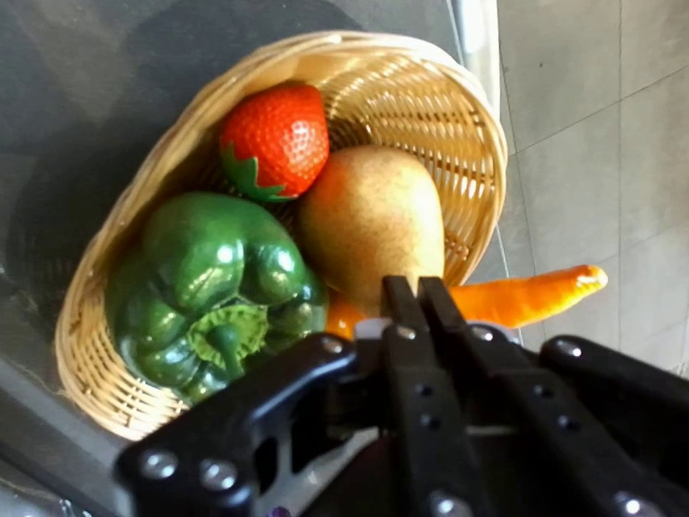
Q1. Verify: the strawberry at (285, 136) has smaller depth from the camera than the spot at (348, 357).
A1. No

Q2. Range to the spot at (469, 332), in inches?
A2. The spot at (469, 332) sits about 5.2 in away.

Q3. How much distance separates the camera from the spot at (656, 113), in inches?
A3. Somewhere near 60.2 in.

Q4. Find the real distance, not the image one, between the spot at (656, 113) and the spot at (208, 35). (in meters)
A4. They're about 1.647 m apart.

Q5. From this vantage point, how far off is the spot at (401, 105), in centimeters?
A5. About 21.8 cm from the camera.

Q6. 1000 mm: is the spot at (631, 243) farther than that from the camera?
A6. Yes

